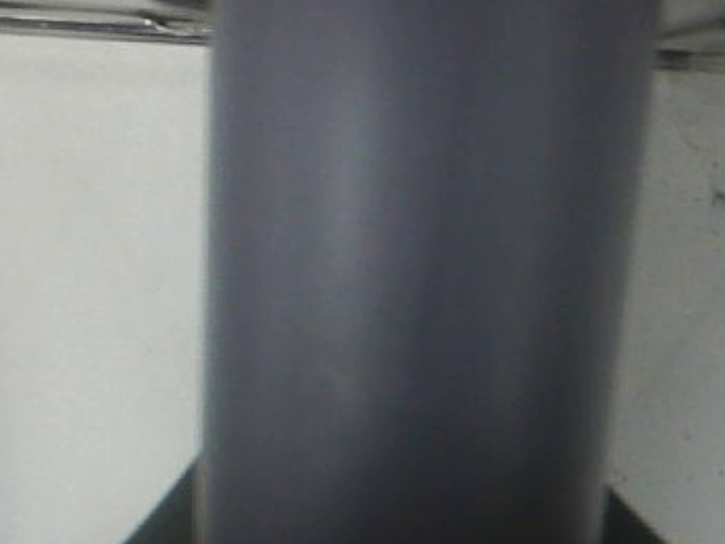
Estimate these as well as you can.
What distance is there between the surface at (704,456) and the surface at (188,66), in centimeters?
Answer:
approx. 10.8 centimeters
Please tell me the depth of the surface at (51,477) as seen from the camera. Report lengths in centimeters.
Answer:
approx. 20.6 centimeters
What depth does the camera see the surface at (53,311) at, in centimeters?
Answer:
approx. 19.6 centimeters
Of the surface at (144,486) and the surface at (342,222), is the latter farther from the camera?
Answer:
no
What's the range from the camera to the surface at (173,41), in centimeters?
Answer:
approx. 17.6 centimeters
